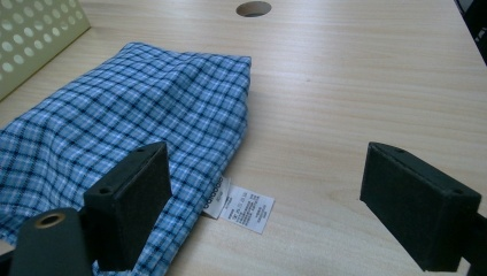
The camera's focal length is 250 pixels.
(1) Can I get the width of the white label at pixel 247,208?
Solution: 29 millimeters
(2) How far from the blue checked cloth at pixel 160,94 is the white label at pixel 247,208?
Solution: 105 millimeters
